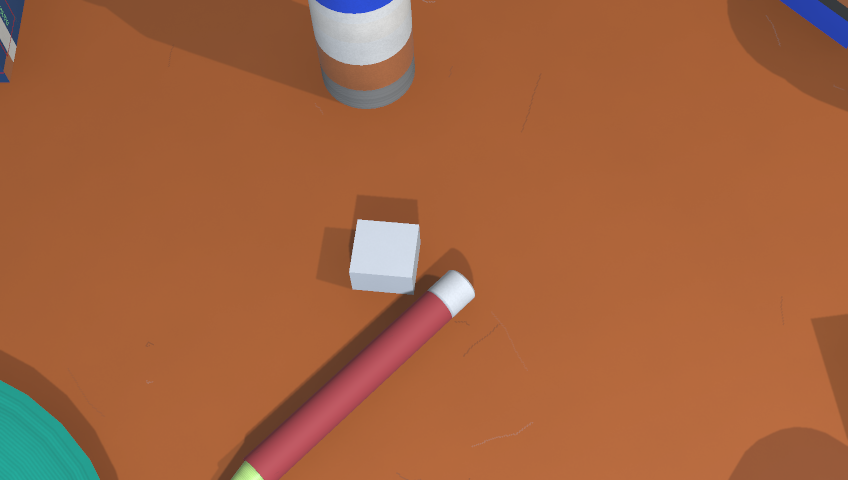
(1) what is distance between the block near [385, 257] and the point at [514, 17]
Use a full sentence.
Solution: The block near [385, 257] and the point at [514, 17] sit about 15.3 centimetres from each other.
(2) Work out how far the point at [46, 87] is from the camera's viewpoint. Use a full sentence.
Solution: The photo places the point at [46, 87] at a depth of 58.4 centimetres.
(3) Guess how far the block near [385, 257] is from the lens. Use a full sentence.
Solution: From the viewpoint of this photo, the block near [385, 257] is 51.6 centimetres away.
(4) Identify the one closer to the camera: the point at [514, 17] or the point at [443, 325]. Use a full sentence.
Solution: Looking at the point at [514, 17] and the point at [443, 325], what sits nearer the lens is the point at [443, 325].
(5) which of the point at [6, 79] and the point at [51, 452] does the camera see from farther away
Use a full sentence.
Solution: Between the point at [6, 79] and the point at [51, 452], the more distant from the lens is the point at [6, 79].
